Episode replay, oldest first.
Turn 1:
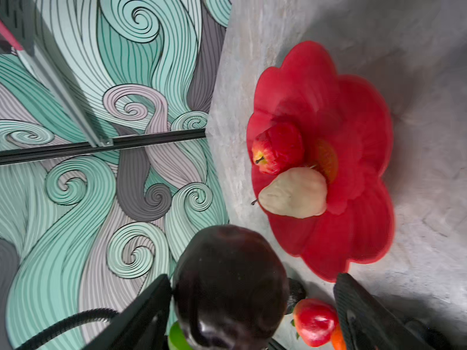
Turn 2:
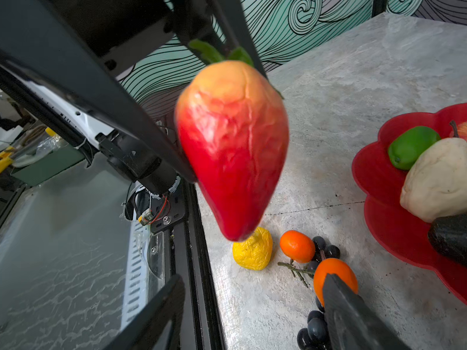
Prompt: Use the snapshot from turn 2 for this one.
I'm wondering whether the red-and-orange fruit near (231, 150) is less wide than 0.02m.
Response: nope

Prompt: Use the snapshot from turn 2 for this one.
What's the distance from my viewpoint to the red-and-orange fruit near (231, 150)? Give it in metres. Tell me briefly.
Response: Somewhere near 0.072m.

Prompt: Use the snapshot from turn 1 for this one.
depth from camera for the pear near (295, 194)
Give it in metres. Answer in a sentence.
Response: I'd say 0.240m.

